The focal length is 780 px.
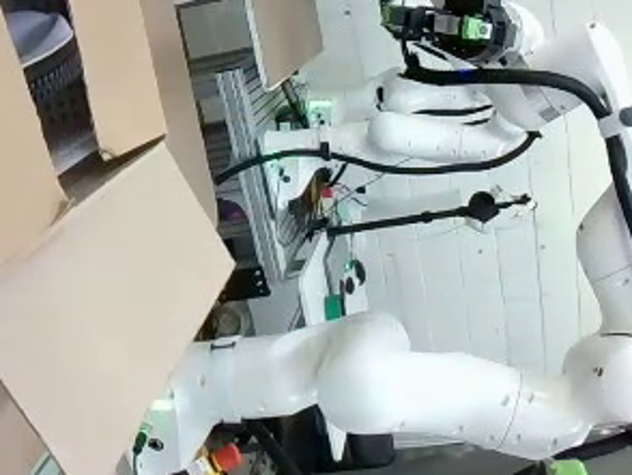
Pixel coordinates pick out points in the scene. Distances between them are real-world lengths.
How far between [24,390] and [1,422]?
0.591ft

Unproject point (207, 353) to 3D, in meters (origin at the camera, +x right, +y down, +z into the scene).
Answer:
(-0.137, 0.147, 0.977)

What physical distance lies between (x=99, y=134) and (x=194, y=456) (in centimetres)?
61.8

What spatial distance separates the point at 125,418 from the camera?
1.476 feet

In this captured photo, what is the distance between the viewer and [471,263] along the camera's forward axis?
11.809ft

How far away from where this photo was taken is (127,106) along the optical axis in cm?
59.2

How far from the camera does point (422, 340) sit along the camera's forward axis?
3.808 m

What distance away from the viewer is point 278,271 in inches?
80.32

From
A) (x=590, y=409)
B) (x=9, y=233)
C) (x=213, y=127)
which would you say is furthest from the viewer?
(x=213, y=127)

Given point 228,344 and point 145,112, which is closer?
point 145,112

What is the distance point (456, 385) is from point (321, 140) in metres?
1.166

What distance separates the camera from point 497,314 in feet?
12.075

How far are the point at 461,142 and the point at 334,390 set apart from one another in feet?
3.662

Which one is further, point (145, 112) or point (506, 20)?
point (506, 20)

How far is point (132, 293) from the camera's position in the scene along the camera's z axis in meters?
0.519

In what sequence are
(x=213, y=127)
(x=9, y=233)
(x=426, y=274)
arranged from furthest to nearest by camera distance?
(x=426, y=274) → (x=213, y=127) → (x=9, y=233)

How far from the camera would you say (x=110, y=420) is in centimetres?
43.5

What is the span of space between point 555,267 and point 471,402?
9.143 ft

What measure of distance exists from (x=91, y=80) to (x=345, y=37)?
273.1cm

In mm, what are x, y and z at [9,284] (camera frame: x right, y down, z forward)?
(-165, 25, 399)

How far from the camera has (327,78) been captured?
3227mm

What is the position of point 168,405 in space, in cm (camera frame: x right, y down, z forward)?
(-18.5, 21.2, 95.9)
